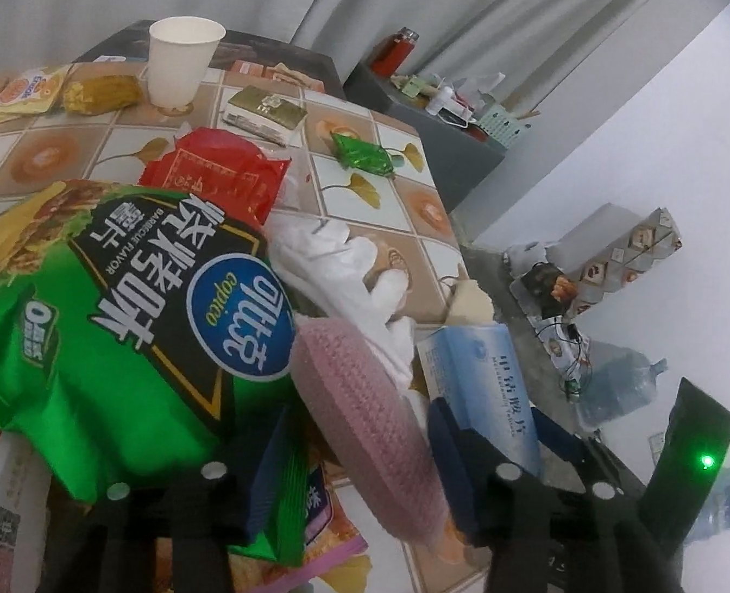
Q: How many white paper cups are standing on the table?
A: There is one white paper cup on the table.
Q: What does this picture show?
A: It shows a robot or hand-held gripper with a pink textured item over a patterned tabletop holding a large green barbecue-flavor snack bag, a red packet, a white glove and a blue box.
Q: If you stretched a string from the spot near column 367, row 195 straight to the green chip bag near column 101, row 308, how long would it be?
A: 27.2 cm
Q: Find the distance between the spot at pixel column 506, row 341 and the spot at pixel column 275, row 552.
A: 20.4 cm
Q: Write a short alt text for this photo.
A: A gripper holds a pink fuzzy object above a table scattered with snack packets and a white glove.
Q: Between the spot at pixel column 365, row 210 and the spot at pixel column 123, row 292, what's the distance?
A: 24.1 cm
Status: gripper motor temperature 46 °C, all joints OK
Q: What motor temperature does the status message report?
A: 46 °C
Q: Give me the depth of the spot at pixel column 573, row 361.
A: 123.1 cm
